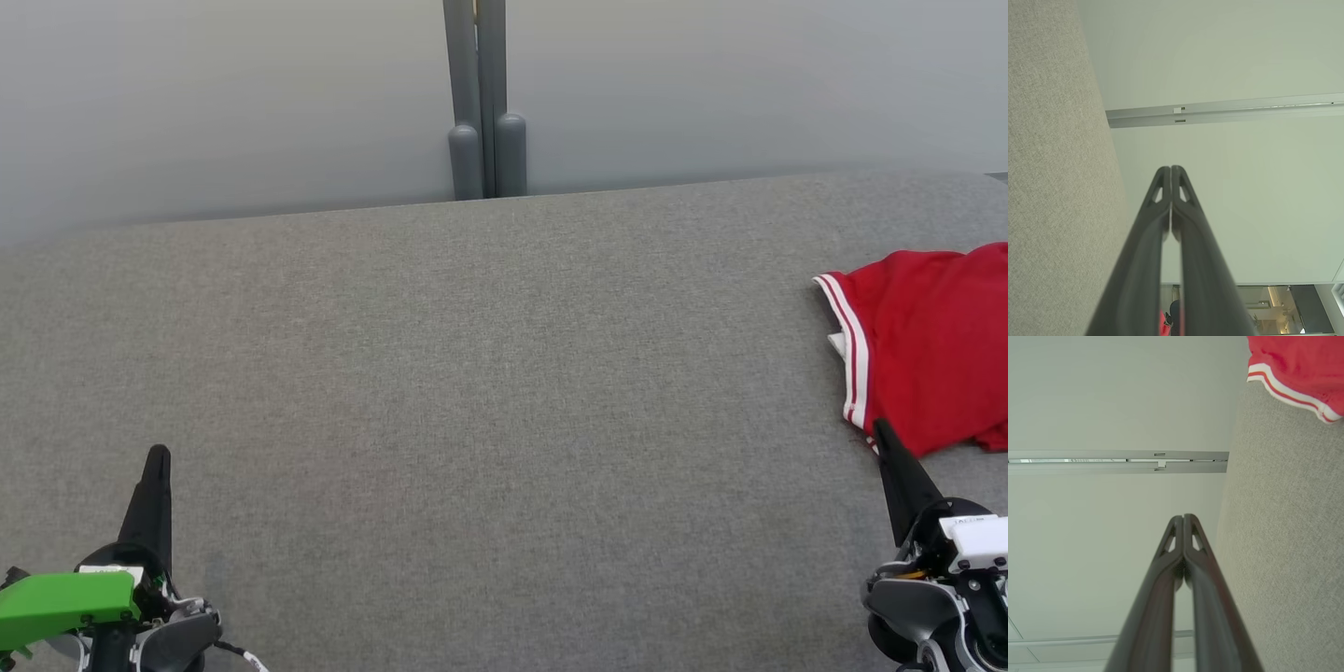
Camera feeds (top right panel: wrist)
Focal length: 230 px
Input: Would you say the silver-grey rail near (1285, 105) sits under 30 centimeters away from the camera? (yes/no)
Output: No
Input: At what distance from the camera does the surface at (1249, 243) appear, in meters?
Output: About 1.080 meters from the camera.
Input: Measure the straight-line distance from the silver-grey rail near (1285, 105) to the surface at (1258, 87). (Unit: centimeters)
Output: Roughly 10.9 centimeters in a straight line.
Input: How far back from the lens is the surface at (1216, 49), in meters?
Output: It's about 0.619 meters away.
